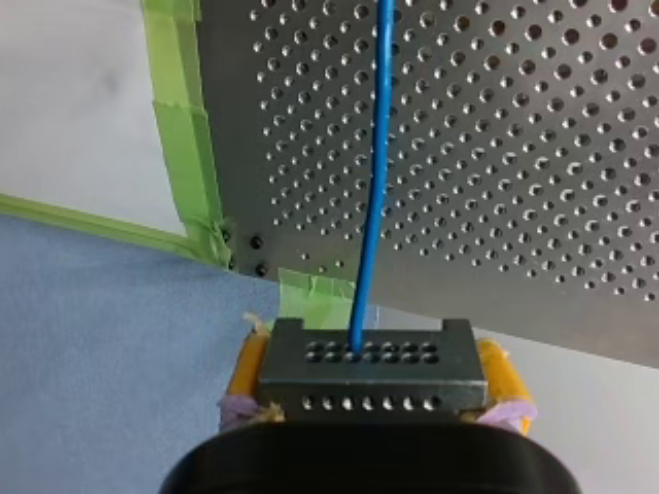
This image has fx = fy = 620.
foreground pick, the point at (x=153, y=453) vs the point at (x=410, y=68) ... point at (x=410, y=68)
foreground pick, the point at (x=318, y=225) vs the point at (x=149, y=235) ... point at (x=318, y=225)
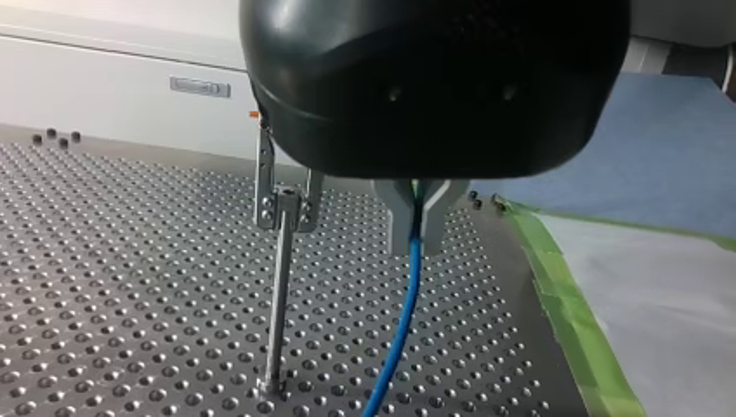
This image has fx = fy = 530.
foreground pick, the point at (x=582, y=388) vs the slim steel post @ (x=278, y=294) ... slim steel post @ (x=278, y=294)
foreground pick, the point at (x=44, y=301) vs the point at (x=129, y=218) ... point at (x=44, y=301)
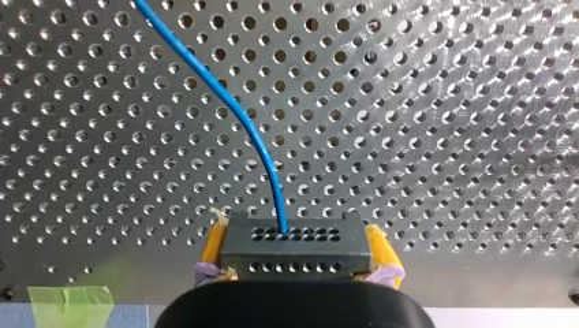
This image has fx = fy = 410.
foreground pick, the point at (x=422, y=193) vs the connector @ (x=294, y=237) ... connector @ (x=294, y=237)
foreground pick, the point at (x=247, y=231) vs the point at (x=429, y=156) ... point at (x=247, y=231)
